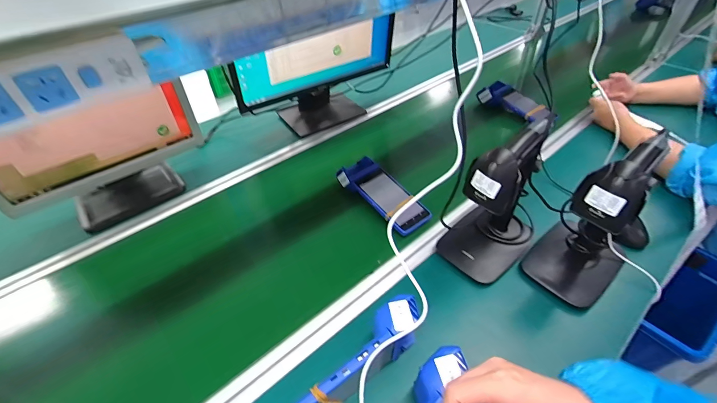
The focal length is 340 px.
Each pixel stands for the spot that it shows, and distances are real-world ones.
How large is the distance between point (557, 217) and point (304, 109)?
74.7cm

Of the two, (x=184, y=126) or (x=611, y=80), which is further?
(x=611, y=80)

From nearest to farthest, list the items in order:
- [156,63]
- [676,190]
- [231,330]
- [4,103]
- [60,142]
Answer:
[4,103] → [156,63] → [60,142] → [676,190] → [231,330]

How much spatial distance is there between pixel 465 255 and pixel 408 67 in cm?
70.6

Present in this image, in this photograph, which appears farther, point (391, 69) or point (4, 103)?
point (391, 69)

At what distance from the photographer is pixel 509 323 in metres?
0.537

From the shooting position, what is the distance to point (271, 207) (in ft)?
3.699

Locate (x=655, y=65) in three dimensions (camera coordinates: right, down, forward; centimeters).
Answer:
(106.0, -48.6, 122.5)

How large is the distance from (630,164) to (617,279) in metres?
0.252

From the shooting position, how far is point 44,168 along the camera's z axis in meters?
0.639

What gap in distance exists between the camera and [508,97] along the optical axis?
3.396 ft

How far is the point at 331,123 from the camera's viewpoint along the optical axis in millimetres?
991

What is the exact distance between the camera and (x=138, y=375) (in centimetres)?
96.9

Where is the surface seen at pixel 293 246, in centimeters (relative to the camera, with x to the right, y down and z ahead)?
(-22.6, 15.7, 119.4)

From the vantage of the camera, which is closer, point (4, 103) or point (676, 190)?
point (4, 103)

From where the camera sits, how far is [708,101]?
0.964 meters

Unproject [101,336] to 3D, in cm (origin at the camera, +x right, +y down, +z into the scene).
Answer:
(-68.6, 35.9, 91.6)

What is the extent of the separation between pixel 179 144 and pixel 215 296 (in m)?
0.558

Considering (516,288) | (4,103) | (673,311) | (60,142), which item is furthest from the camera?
(673,311)

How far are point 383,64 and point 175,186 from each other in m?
0.669

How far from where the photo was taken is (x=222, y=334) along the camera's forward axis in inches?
44.74

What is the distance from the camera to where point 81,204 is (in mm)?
762

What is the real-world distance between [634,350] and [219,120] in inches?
45.05
